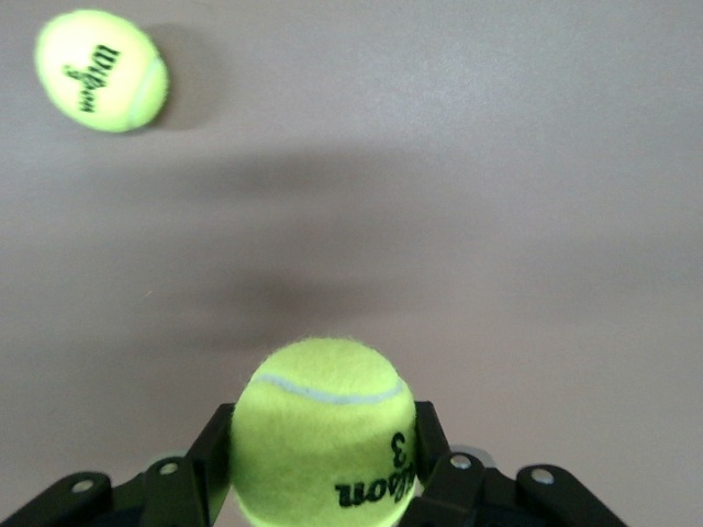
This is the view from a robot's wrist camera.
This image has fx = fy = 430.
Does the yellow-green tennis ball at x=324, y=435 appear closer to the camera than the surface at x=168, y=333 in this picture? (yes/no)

yes

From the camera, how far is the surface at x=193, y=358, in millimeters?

359 millimeters

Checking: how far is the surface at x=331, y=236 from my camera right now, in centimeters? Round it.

32 centimeters

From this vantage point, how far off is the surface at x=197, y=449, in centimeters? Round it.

12 centimeters

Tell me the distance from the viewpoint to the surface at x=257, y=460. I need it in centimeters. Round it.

13 centimeters

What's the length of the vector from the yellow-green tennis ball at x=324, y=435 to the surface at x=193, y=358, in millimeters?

271 millimeters

